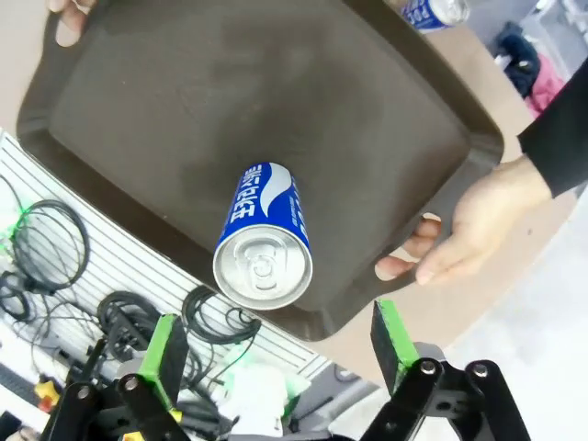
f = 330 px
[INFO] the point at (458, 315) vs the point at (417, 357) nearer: The point at (417, 357)
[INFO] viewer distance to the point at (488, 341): 1552 millimeters
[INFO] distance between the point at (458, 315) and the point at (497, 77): 458 millimeters
